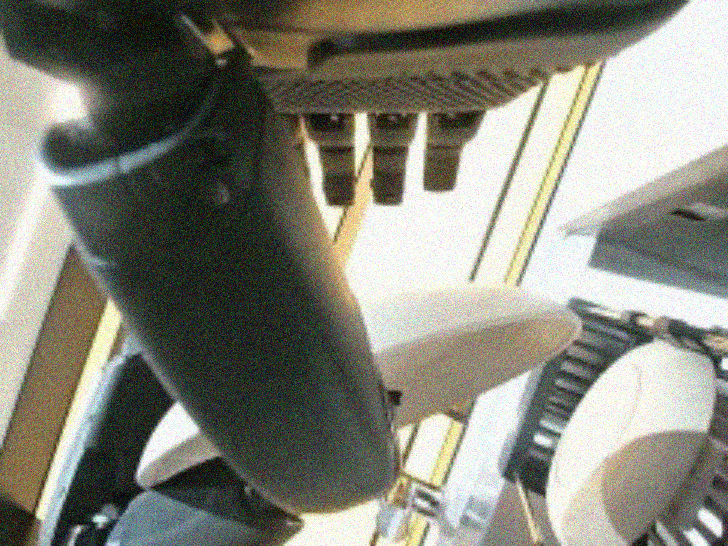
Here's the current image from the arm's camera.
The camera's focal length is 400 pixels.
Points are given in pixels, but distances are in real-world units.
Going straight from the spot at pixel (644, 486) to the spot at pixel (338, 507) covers 0.265 m.
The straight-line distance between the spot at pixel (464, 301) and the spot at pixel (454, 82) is 0.085 m.
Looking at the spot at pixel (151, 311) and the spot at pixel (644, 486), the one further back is the spot at pixel (644, 486).
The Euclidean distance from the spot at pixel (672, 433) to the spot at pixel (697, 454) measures 0.018 m.
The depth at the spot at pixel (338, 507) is 0.102 m.
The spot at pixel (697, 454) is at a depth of 0.263 m.
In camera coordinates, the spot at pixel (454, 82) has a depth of 0.070 m.
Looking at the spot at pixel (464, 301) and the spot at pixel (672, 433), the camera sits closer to the spot at pixel (464, 301).
